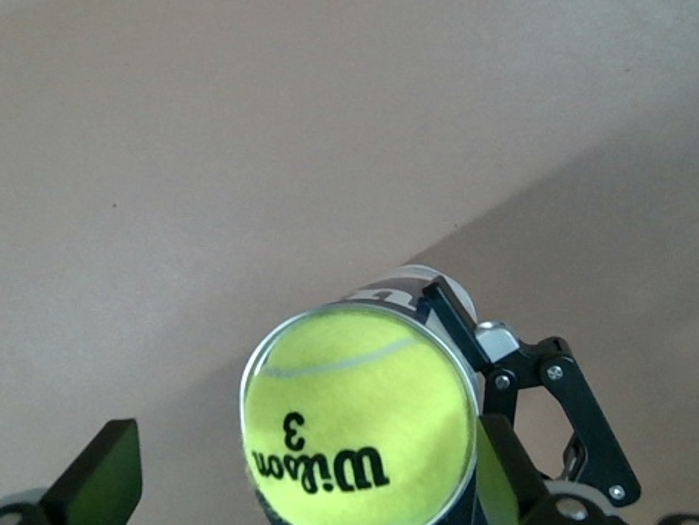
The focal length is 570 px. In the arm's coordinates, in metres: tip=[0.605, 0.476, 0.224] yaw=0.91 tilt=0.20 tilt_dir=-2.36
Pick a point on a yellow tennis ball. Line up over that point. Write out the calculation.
Yellow tennis ball: at (358, 441)
Where the gripper would land: (311, 421)
Gap right in the image: about 0.014 m
Gap up in the image: about -0.005 m
Image right, in the arm's axes = (cos(yaw), sin(yaw)) = (cos(0.91), sin(0.91)) = (0.614, 0.790)
Image up, in the arm's axes = (-sin(yaw), cos(yaw)) = (-0.790, 0.614)
Move = gap right * image right + gap up * image up = 0.014 * (0.614, 0.790) + (-0.005) * (-0.790, 0.614) = (0.013, 0.008) m
New position = tip + move = (0.605, 0.476) + (0.013, 0.008) = (0.618, 0.484) m
Length of the move = sqrt(0.013^2 + 0.008^2) = 0.015 m
Lined up to begin with (within 0.02 m)? 0.015 < 0.02, so yes
